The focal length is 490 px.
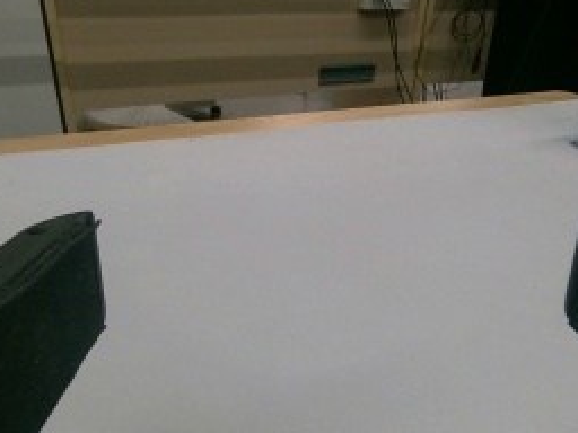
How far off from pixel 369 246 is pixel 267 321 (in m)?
0.094

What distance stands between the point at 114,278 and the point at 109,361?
62 millimetres

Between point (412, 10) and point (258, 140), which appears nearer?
point (258, 140)

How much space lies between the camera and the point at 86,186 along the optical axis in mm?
365

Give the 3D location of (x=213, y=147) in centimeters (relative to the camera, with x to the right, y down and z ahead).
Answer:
(-6.8, -6.2, 43.9)

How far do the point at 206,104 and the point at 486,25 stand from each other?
1.040m

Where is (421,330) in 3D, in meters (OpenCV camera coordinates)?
(0.066, 0.057, 0.248)

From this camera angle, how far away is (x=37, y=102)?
51.13 inches

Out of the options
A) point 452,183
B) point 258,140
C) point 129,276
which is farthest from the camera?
point 258,140

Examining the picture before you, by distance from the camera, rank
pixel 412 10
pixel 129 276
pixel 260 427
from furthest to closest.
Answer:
pixel 412 10 → pixel 129 276 → pixel 260 427

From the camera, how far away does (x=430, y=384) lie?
21.8cm

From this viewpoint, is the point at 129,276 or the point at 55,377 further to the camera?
the point at 129,276

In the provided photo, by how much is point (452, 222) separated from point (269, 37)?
1273mm

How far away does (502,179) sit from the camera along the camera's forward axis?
16.10 inches

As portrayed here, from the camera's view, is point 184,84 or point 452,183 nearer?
point 452,183

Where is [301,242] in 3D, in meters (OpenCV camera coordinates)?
(0.008, 0.016, 0.313)

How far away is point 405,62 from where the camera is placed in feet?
5.559

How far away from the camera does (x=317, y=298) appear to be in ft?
0.870

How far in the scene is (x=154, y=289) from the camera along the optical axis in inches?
10.43

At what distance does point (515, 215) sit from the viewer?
1.168 ft

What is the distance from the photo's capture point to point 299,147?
0.449m

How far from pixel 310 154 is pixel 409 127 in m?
0.135

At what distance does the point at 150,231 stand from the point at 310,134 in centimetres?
21.8
